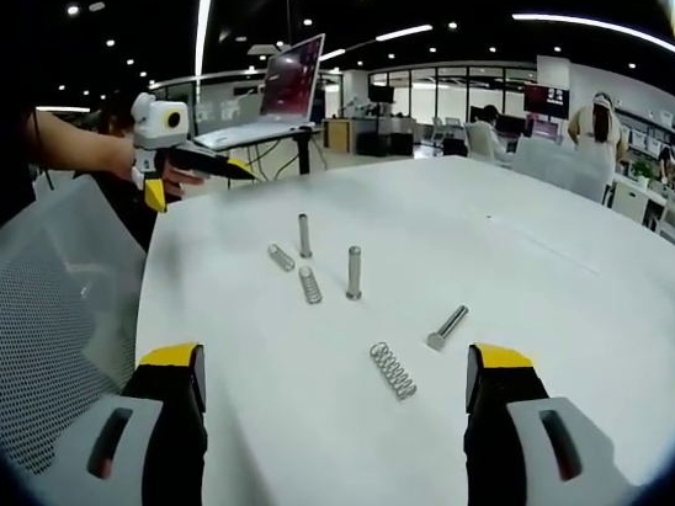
[request] I want to know how far pixel (541,308) is from the camera. (Unit: centimetres) Format: JSON
[reply] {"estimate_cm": 23.2}
[request] Pixel (200,123) closer than pixel (499,156)? Format: JSON
[reply] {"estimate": false}
[request] In this photo, does pixel (432,171) lie less than 200 centimetres from the point the shot was taken from? Format: JSON
[reply] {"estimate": true}
[request] Please determine how far apart pixel (499,156) and pixel (200,123) are. (Unit: centimetres) Format: JSON
[reply] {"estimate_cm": 567.5}
